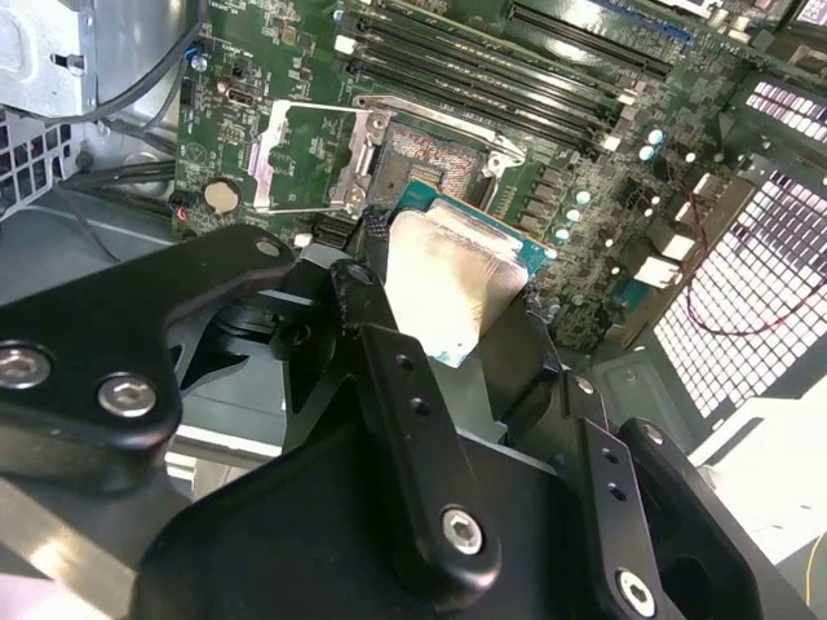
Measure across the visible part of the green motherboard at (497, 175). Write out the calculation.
Actual size ≈ 32.3 cm
Endpoints: (176, 175), (730, 175)
Size in the image = 730 − 176 = 554 px
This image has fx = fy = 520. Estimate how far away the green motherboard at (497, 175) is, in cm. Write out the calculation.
Depth = focal length × actual size / size in the image = 520 × 32.3 / 554 = 30.3 cm
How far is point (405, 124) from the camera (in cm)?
28.4
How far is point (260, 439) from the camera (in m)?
0.225
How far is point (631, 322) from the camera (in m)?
0.338
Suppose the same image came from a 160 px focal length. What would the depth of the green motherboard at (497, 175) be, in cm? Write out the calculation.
Depth = focal length × actual size / size in the image = 160 × 32.3 / 554 = 9.3 cm
